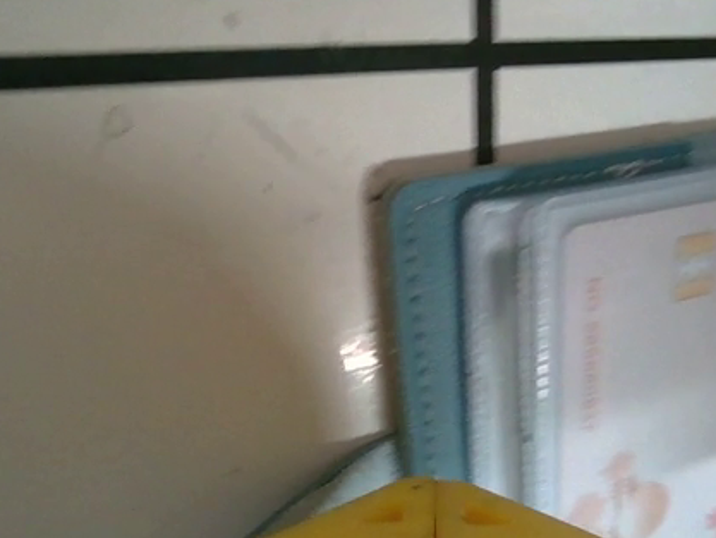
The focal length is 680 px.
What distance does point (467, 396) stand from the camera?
10.5cm

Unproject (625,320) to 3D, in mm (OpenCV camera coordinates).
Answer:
(44, 8, 108)

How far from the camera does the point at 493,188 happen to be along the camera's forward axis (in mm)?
102

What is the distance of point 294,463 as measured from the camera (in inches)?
4.14

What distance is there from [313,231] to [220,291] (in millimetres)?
15

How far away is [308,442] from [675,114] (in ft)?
0.28

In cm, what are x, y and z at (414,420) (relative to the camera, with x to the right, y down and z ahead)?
(0.9, 2.3, 10.5)

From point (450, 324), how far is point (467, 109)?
32mm

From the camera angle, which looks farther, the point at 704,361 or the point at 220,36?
the point at 704,361

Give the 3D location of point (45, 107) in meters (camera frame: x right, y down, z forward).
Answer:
(-0.036, -0.019, 0.081)

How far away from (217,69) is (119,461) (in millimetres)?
54

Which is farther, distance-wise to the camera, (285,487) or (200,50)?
(285,487)

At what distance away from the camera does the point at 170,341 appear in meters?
0.09

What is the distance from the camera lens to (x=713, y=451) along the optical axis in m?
0.12

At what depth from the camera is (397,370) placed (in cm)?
10.5

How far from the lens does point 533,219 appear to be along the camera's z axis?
9.9 centimetres

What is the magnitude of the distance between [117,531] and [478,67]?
0.08 meters

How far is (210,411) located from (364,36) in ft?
0.18

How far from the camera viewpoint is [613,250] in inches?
4.08

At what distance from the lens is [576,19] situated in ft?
0.34
